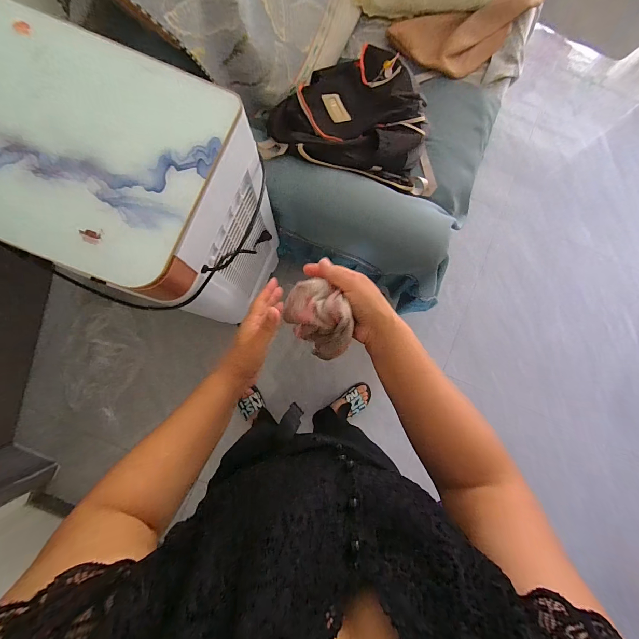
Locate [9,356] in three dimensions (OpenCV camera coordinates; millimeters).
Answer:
(-1152, 136, 1144)

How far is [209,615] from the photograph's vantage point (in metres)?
0.16

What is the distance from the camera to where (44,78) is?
44.6cm

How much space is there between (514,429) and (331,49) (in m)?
1.65

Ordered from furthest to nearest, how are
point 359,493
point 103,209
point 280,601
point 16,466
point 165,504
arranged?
point 16,466, point 103,209, point 165,504, point 359,493, point 280,601

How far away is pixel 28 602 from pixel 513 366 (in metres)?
1.64

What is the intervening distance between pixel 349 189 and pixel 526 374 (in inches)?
48.02

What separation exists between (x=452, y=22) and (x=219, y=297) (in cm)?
108.8

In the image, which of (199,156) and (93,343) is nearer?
(199,156)

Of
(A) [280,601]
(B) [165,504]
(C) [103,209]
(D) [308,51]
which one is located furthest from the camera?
(D) [308,51]

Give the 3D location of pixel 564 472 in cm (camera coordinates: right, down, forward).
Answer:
(116.2, 72.4, 146.1)

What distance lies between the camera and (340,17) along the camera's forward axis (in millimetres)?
897

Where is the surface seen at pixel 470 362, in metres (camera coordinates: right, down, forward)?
(0.697, 0.198, 1.425)

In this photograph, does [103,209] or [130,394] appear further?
[130,394]

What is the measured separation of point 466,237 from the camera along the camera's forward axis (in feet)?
4.83

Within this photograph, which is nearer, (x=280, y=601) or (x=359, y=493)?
(x=280, y=601)

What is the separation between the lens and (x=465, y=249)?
4.826 feet

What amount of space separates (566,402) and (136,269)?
5.880 feet

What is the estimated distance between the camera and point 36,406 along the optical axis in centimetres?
132.6

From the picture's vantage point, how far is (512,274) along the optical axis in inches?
56.85

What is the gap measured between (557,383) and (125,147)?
1.80 m

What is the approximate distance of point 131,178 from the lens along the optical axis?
441 millimetres

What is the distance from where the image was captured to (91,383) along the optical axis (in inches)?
50.30
